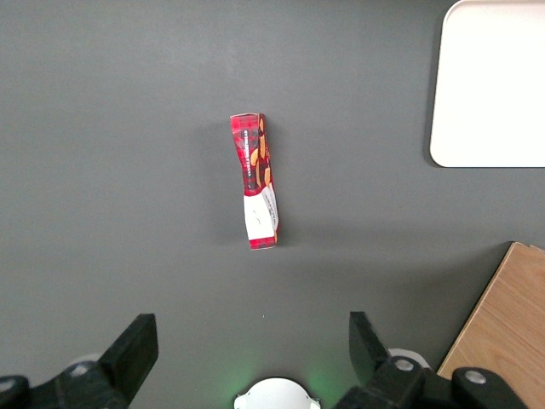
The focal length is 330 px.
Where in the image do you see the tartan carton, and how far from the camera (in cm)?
The camera can't see the tartan carton from here.
What's the camera's distance to the red cookie box in cm? Roughly is fine.
Roughly 52 cm.
